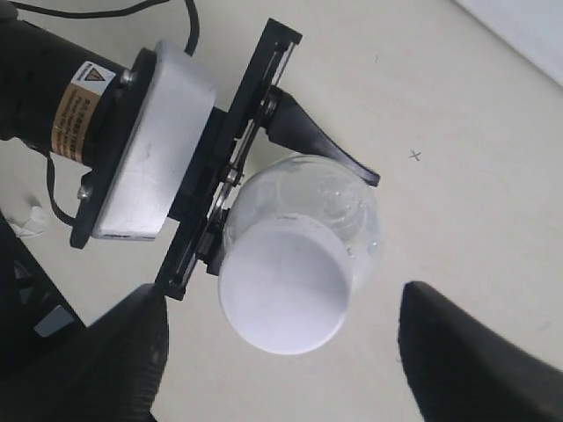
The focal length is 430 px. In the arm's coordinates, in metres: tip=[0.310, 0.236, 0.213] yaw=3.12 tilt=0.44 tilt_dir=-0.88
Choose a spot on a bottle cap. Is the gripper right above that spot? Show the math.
Bottle cap: pixel (283, 285)
Spot straight below the gripper: (291, 309)
Gap right in the picture ≈ -0.003 m
Gap up in the picture ≈ 0.007 m
Picture right, in the arm's axes = (cos(yaw), sin(yaw)) = (cos(3.12), sin(3.12)) = (-1.000, 0.022)
Picture up, in the arm's axes = (-sin(yaw), cos(yaw)) = (-0.022, -1.000)
Move = gap right × picture right + gap up × picture up = -0.003 × (-1.000, 0.022) + 0.007 × (-0.022, -1.000) = (0.003, -0.007) m
Goal = tip + move = (0.310, 0.236) + (0.003, -0.007) = (0.313, 0.229) m
Distance to move = √(0.003² + (-0.007)²) = 0.008 m
Lined up (within 0.02 m)? 0.008 < 0.02, so yes
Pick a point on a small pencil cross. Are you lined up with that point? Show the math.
Small pencil cross: pixel (416, 156)
Spot straight below the gripper: (291, 309)
Gap right in the picture ≈ 0.038 m
Gap up in the picture ≈ 0.059 m
Picture right, in the arm's axes = (cos(yaw), sin(yaw)) = (cos(3.12), sin(3.12)) = (-1.000, 0.022)
Picture up, in the arm's axes = (-sin(yaw), cos(yaw)) = (-0.022, -1.000)
Move = gap right × picture right + gap up × picture up = 0.038 × (-1.000, 0.022) + 0.059 × (-0.022, -1.000) = (-0.039, -0.058) m
Goal = tip + move = (0.310, 0.236) + (-0.039, -0.058) = (0.271, 0.178) m
Distance to move = √((-0.039)² + (-0.058)²) = 0.070 m
Lined up (within 0.02 m)? 0.070 ≥ 0.02, so no
